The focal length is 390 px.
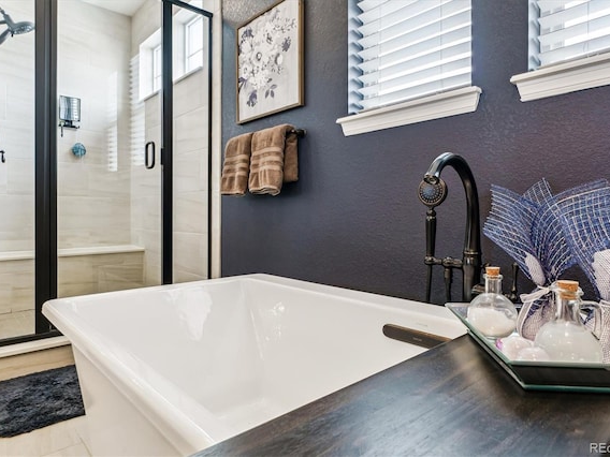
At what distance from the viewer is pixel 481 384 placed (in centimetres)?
57

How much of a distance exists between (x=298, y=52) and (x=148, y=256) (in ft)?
5.88

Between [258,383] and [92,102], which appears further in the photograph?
[92,102]

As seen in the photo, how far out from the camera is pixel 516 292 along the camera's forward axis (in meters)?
1.03

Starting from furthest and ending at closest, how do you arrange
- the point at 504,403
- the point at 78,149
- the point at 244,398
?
1. the point at 78,149
2. the point at 244,398
3. the point at 504,403

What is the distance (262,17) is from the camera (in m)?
2.19

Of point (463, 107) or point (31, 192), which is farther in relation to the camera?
point (31, 192)

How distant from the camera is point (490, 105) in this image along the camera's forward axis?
4.16 ft

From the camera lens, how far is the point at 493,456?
1.31ft

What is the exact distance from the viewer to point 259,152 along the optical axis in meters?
1.99

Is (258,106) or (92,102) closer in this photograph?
(258,106)

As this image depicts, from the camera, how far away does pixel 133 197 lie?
9.90 feet

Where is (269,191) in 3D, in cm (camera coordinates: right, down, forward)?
(-18, -19, 194)

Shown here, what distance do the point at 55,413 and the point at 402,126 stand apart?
1925mm

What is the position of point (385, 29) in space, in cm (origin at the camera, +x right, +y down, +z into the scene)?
(33, -82, 158)

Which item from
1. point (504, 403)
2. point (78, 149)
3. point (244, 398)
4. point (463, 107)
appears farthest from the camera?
point (78, 149)

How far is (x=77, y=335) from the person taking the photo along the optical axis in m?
1.01

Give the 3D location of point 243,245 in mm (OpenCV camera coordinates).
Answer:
(-384, 104, 2430)

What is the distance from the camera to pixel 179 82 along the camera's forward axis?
2752 millimetres

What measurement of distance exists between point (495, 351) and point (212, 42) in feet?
8.74

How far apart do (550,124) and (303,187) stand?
1119 millimetres

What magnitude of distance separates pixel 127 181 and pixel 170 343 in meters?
1.97

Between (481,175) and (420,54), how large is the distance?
1.75 ft
